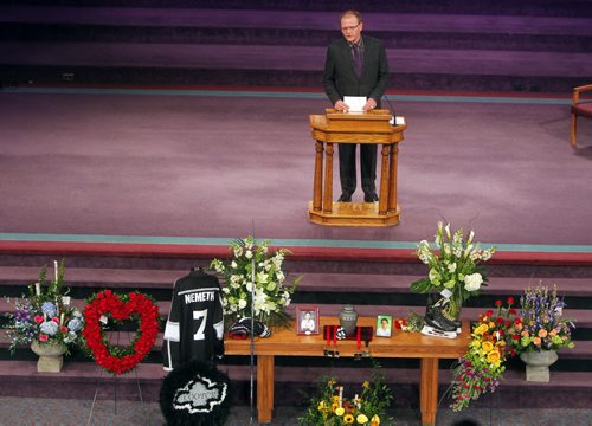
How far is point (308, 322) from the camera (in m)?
17.516
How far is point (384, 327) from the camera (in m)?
17.500
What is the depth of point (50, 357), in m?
18.422
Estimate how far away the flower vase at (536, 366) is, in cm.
1812.5
